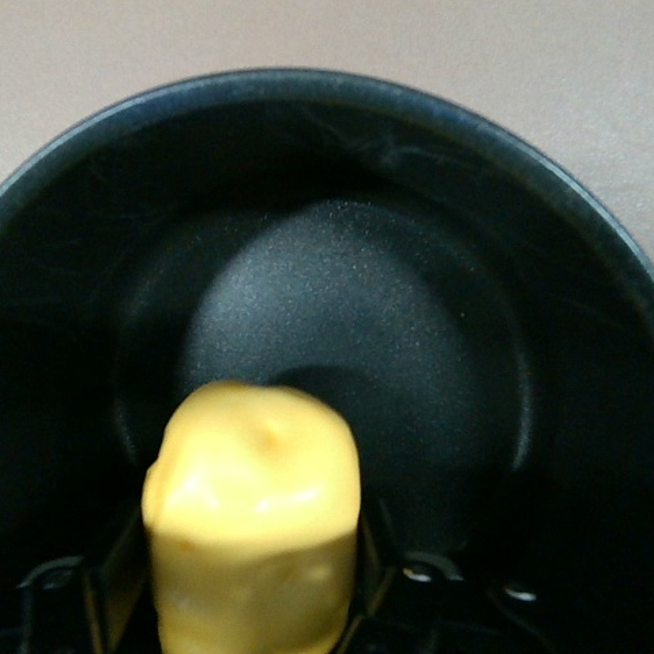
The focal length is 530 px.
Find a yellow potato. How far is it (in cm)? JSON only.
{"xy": [252, 506], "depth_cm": 12.8}
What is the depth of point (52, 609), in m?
0.101
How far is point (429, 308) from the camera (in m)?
0.177
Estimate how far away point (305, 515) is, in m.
0.129
